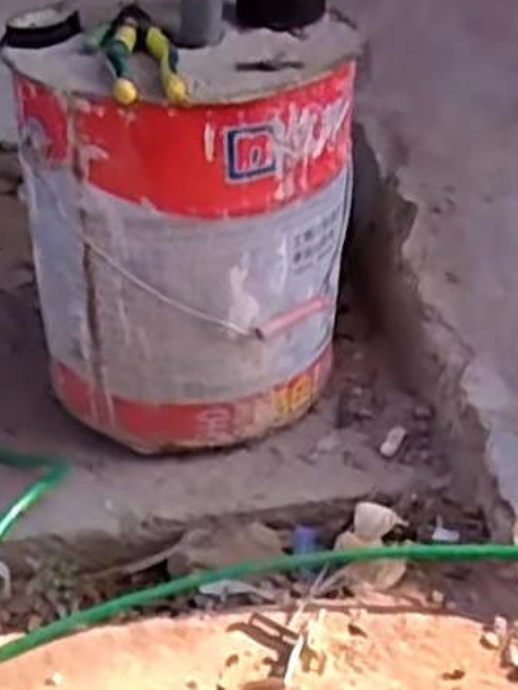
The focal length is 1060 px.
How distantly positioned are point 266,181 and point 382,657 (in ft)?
1.170

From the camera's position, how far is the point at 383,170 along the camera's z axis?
1116 mm

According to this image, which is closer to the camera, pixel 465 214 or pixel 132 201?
pixel 132 201

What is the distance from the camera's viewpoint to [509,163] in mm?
1062

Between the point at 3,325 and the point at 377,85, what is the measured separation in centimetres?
49.1

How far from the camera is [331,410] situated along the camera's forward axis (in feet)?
3.225

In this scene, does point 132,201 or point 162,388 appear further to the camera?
point 162,388

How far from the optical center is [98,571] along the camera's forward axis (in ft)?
2.931

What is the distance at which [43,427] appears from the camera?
99.2 centimetres

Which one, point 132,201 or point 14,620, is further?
point 14,620

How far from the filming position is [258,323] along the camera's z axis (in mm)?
874

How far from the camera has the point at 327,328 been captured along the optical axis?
96.9cm

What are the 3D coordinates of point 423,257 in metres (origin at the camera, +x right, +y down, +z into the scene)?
(0.157, -0.083, 1.012)

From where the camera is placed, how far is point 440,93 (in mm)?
1193

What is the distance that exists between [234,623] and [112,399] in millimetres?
215

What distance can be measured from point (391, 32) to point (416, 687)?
2.734 ft

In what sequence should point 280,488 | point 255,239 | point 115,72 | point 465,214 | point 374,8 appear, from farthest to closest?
point 374,8, point 465,214, point 280,488, point 255,239, point 115,72

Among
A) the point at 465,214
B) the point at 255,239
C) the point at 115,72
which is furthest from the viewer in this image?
the point at 465,214

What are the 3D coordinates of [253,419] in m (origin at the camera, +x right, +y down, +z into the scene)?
(-0.005, 0.063, 0.923)

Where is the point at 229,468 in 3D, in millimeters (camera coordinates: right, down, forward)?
(-25, 104, 930)

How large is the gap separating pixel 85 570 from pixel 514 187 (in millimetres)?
535

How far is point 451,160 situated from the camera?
110.2cm

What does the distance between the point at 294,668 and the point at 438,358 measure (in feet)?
0.986
